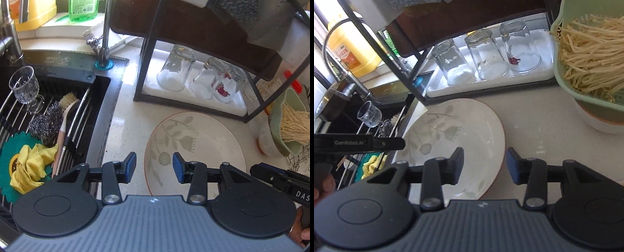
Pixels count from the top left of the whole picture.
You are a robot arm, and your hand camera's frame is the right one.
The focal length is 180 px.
<question>Depth of the white tray at pixel (493, 81) from the viewer? Use millimeters. Roughly is fine.</question>
<answer>296</answer>
<question>Depth of the white bowl at pixel (607, 124) from the viewer? Use millimeters. Roughly is fine.</question>
<answer>132</answer>
<question>Depth of point (434, 113) from the viewer? Use millimeters. Roughly is fine.</question>
<answer>306</answer>
<question>Depth of point (608, 103) from the viewer? Use millimeters. Roughly is fine.</question>
<answer>118</answer>
<question>Depth of the pale speckled counter at pixel (541, 114) from the viewer? Use millimeters. Roughly is fine.</question>
<answer>244</answer>
<question>Depth of point (545, 227) from the viewer? Use millimeters. Roughly is fine.</question>
<answer>44</answer>
<question>Of point (403, 50) and point (614, 47), which lies nearer to the camera?</question>
<answer>point (614, 47)</answer>
<question>Point (374, 69) or point (564, 115): which one is farther away from the camera?</question>
<answer>point (374, 69)</answer>
